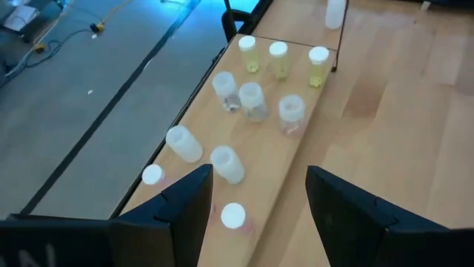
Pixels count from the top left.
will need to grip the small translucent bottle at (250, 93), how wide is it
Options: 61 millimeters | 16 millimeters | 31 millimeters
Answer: 31 millimeters
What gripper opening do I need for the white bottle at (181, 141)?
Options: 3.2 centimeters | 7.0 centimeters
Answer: 3.2 centimeters
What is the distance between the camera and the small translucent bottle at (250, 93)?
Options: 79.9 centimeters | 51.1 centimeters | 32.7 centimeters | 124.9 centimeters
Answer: 32.7 centimeters
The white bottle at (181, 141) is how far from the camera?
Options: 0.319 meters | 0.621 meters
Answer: 0.319 meters
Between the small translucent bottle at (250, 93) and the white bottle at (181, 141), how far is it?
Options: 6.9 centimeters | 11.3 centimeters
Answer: 11.3 centimeters
